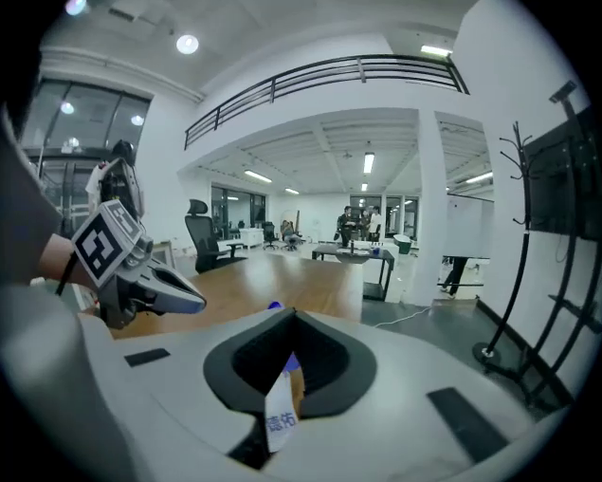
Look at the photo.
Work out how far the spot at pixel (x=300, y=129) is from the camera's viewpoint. 225.1 centimeters
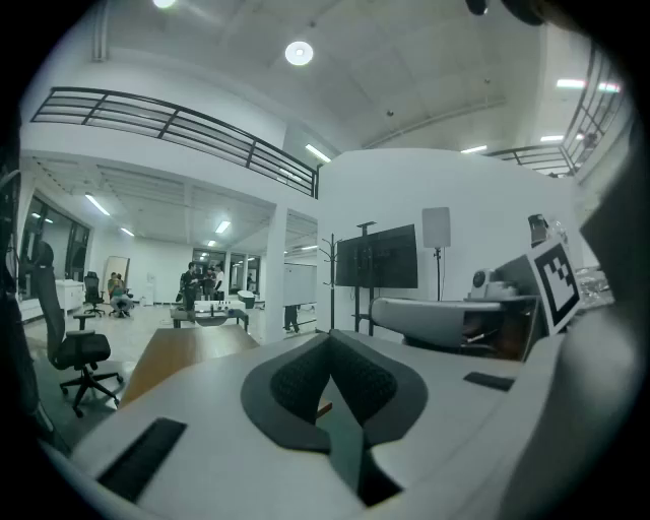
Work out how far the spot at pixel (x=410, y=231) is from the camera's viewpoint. 159.4 centimeters
